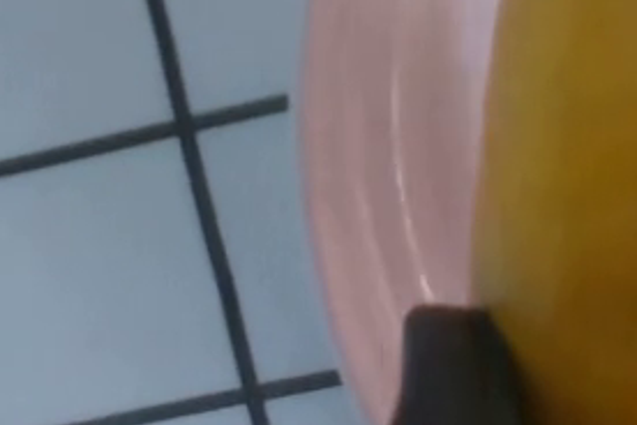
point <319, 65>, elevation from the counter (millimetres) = 16
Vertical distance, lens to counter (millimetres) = 192
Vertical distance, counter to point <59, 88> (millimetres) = 0
